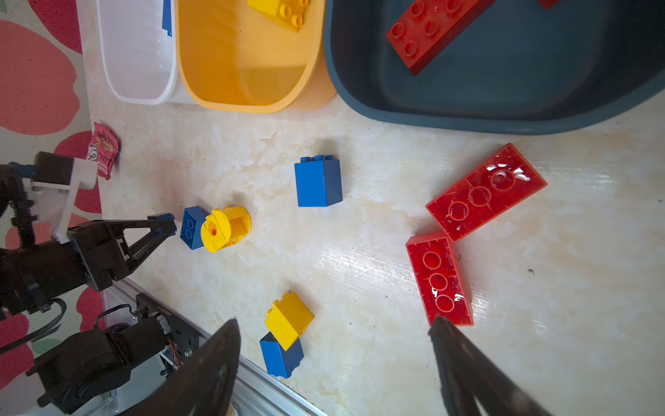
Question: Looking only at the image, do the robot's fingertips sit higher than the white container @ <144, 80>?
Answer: no

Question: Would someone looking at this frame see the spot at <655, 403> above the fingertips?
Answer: no

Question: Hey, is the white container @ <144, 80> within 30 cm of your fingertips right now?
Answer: no

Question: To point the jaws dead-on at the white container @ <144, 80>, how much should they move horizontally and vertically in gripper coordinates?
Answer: 26.4 cm to the left; 8.0 cm up

